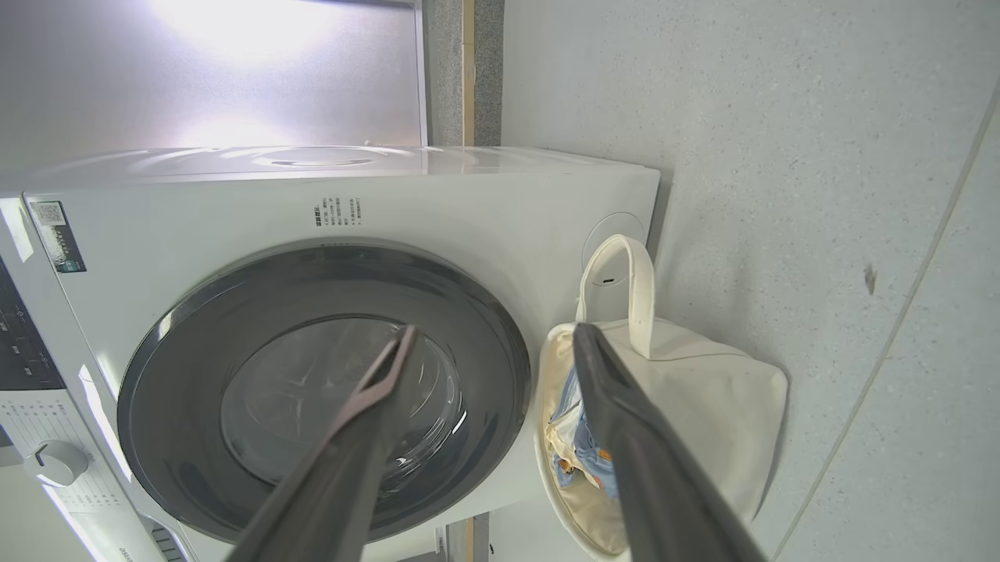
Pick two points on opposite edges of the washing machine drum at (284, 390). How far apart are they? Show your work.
True span ~ 45.9 cm
Opposite edges: (120, 393), (528, 388)
Span in pixels = sqrt((528 - 120)**2 + (393 - 388)**2) = 408 px
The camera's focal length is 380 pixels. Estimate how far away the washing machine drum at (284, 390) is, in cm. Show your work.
Distance from the camera = focal length * true span / span in pixels = 380 * 45.9 / 408 = 42.8 cm
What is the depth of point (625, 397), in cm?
8.1
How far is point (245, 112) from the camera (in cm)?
105.8
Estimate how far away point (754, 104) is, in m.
0.44
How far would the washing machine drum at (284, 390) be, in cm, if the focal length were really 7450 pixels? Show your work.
Distance from the camera = focal length * true span / span in pixels = 7450 * 45.9 / 408 = 838.1 cm
